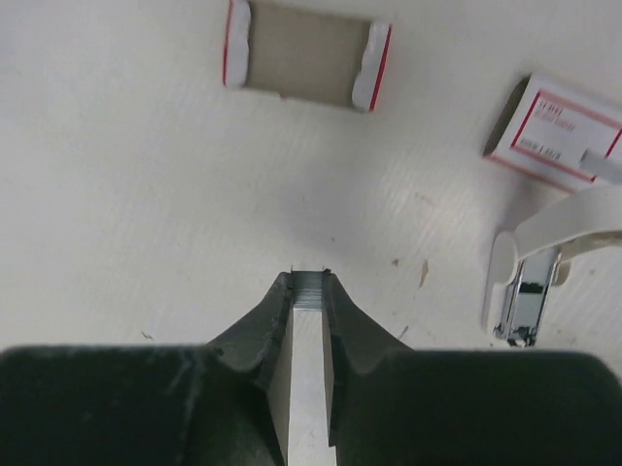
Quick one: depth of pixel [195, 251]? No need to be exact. About 21cm
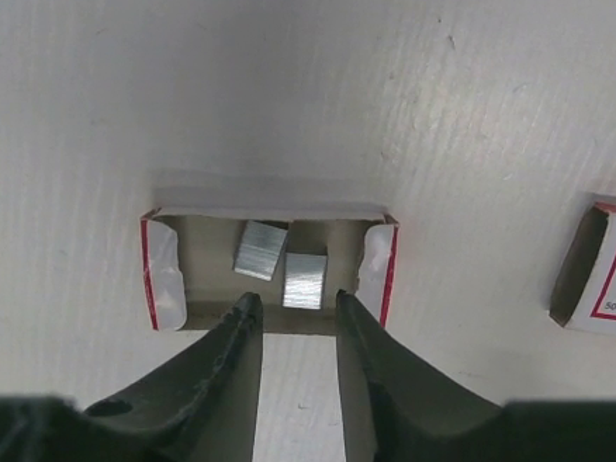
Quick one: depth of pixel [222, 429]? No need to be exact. About 7cm
